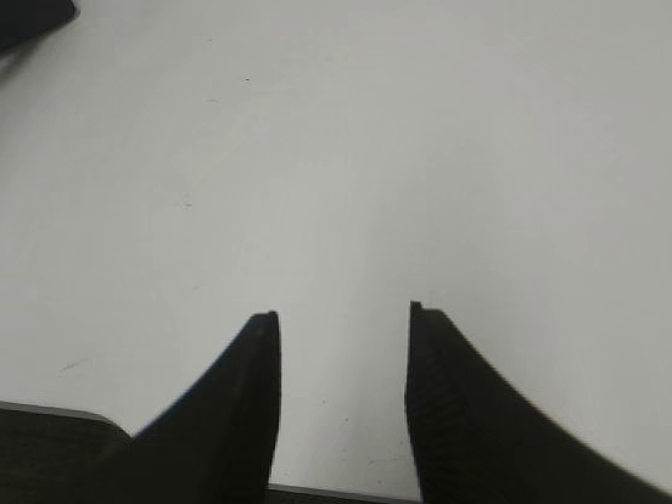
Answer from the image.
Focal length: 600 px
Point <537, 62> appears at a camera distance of 0.479 m.
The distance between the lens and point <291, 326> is 0.366 m.
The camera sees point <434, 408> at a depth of 0.098 m.
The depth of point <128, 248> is 0.396 m.
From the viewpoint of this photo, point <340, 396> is 0.344 m away.
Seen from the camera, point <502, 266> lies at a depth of 0.383 m.
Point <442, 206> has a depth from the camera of 0.409 m.
